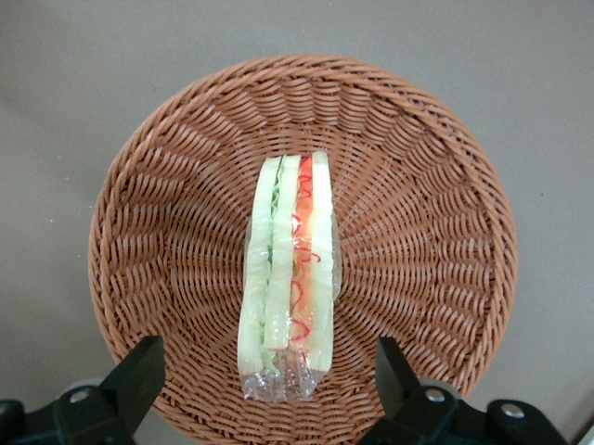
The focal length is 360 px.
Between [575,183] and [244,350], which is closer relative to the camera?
[244,350]

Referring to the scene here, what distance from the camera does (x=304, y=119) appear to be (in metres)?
0.268

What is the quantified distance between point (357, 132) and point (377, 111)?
3.0cm

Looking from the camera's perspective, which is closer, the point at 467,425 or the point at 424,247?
the point at 467,425

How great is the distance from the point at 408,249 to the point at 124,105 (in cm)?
25.1

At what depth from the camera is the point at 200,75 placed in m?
0.280

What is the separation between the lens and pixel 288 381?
0.571 feet

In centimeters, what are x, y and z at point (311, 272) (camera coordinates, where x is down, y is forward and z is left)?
(2.5, 19.9, -0.7)

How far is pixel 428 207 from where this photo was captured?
279 mm

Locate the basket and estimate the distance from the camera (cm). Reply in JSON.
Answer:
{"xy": [167, 241], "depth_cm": 28.7}

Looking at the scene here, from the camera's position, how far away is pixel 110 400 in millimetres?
110

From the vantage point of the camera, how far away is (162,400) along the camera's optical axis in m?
0.263

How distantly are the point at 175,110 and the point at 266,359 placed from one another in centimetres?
16.3

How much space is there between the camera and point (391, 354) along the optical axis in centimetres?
12.9

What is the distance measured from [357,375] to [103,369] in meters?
0.223

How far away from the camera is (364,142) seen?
274mm

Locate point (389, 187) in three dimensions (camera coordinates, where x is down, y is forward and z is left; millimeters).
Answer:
(-30, 275, -69)

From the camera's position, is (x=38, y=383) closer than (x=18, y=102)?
No
